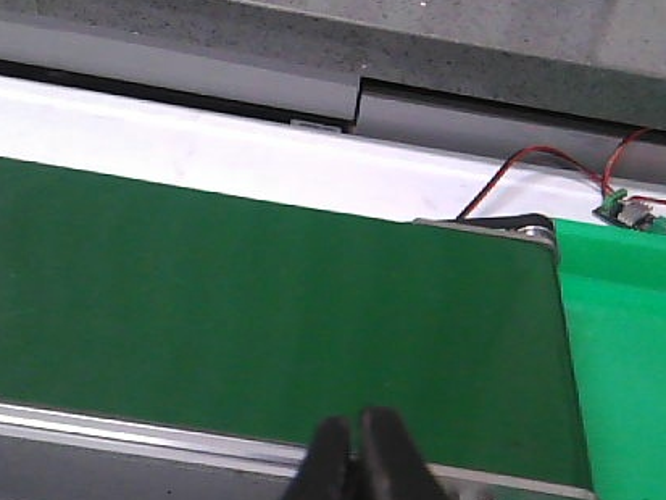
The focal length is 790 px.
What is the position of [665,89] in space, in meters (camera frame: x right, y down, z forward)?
(0.222, -0.107, 0.531)

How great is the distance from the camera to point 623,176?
59.4cm

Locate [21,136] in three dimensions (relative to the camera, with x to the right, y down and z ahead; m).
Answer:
(-0.208, -0.076, 0.540)

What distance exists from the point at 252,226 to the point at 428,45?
20.9cm

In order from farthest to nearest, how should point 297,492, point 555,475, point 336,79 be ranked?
1. point 336,79
2. point 555,475
3. point 297,492

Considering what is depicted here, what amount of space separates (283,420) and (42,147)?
309mm

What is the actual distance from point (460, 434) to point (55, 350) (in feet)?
0.550

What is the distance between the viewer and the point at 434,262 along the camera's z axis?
0.398 metres

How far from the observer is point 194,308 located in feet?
1.160

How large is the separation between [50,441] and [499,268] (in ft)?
0.727

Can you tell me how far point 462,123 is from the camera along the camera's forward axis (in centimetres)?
58.2

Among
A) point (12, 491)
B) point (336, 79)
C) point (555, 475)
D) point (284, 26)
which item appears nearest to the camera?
point (555, 475)

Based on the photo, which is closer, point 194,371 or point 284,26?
point 194,371

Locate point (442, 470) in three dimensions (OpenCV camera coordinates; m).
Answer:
(0.042, 0.085, 0.306)

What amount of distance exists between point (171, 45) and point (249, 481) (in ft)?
1.136

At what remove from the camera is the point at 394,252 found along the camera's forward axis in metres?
0.399

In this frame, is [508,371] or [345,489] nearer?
[345,489]

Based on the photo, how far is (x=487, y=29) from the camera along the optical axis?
1.795ft

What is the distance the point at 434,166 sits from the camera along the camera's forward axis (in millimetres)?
576

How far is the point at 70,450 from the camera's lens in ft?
1.021

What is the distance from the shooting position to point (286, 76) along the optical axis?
0.573 m

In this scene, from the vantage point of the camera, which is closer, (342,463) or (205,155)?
(342,463)

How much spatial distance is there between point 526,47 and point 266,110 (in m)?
0.192
